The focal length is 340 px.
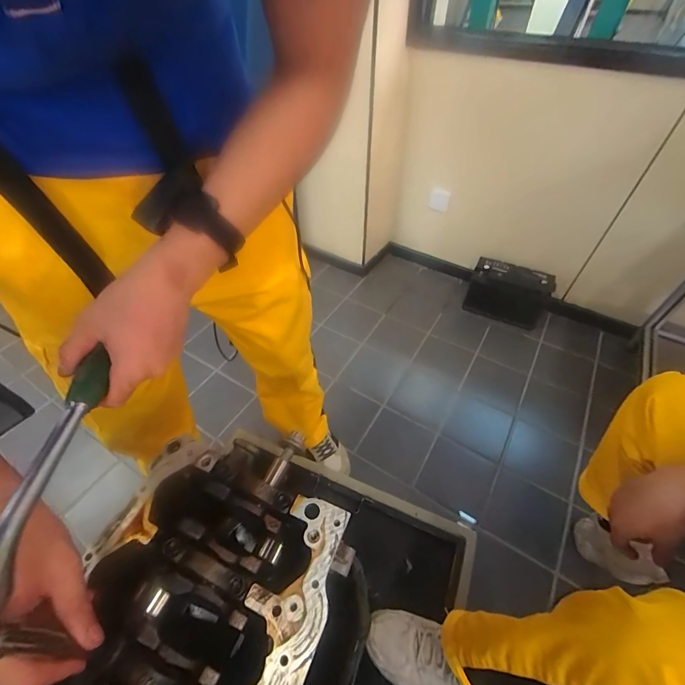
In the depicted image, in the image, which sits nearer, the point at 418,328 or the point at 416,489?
the point at 416,489

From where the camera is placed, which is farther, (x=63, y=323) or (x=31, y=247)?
(x=63, y=323)

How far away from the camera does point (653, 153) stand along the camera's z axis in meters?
1.030

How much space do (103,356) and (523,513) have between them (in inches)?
43.35

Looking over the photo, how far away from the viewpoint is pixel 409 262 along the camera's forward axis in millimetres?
1723

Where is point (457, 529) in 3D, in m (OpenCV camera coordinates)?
(0.279, 0.455, 0.837)

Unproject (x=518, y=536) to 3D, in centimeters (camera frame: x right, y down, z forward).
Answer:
(48.1, 52.9, 94.0)

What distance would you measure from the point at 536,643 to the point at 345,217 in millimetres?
1452

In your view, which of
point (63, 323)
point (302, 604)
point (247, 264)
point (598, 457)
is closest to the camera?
point (302, 604)

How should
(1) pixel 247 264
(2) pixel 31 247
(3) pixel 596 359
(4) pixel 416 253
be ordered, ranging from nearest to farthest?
(2) pixel 31 247 < (1) pixel 247 264 < (3) pixel 596 359 < (4) pixel 416 253

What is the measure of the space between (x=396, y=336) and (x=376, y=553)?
33.89 inches

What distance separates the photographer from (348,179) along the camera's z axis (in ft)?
4.691

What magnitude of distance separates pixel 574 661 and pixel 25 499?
514mm

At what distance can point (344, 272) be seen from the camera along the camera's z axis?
1.694 meters

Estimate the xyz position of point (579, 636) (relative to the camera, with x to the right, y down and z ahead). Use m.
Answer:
(0.248, 0.308, 0.361)

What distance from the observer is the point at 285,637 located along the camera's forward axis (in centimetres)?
28.9

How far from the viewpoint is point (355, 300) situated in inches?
61.82

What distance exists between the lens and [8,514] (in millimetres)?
224

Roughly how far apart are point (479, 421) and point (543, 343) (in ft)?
1.529

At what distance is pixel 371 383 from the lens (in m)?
1.412

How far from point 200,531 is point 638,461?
735 millimetres

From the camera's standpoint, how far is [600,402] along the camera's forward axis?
1181 millimetres

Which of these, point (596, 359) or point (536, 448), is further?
point (596, 359)
